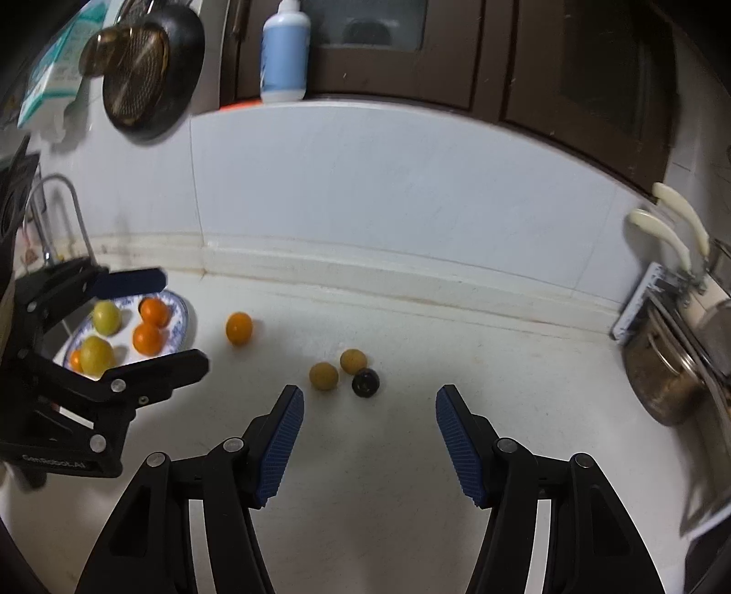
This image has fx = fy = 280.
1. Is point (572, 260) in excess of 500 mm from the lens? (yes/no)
no
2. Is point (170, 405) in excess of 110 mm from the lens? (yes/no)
yes
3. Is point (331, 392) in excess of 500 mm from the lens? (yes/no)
no
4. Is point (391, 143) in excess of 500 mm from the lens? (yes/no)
no
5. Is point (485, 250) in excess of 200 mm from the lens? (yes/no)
yes
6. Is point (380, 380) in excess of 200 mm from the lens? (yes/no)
yes
